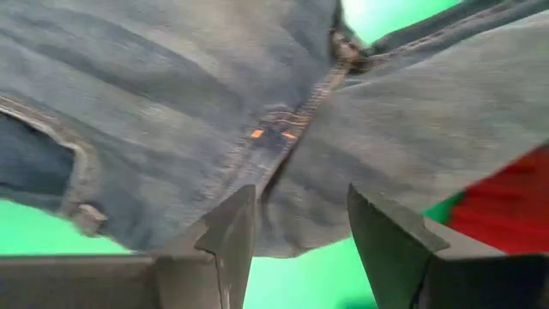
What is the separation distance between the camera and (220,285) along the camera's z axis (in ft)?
0.204

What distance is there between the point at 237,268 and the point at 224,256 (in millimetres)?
14

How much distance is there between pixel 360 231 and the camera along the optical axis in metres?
0.094

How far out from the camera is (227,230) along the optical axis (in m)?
0.068

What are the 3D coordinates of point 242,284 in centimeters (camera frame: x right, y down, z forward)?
(-0.9, 3.9, 8.3)

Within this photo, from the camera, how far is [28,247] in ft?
0.686

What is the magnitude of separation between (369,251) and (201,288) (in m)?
0.058

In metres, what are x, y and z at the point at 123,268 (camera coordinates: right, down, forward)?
(-0.019, 0.014, 0.034)

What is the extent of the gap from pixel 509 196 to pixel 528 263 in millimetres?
287

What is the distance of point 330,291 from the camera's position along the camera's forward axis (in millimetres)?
286

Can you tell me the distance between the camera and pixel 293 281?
275mm

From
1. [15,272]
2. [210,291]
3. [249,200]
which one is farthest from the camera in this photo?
[249,200]

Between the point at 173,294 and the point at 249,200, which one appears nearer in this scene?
the point at 173,294

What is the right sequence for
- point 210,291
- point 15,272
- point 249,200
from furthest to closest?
point 249,200 > point 210,291 > point 15,272

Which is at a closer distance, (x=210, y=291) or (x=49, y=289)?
(x=49, y=289)

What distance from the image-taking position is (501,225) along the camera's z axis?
0.253m

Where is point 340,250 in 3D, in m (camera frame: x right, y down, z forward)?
(0.069, 0.100, 0.289)

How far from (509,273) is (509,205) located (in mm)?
281

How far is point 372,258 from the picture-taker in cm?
8.7

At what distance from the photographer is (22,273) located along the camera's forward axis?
0.113 ft

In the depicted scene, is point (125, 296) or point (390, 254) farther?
point (390, 254)

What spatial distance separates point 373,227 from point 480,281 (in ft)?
0.126
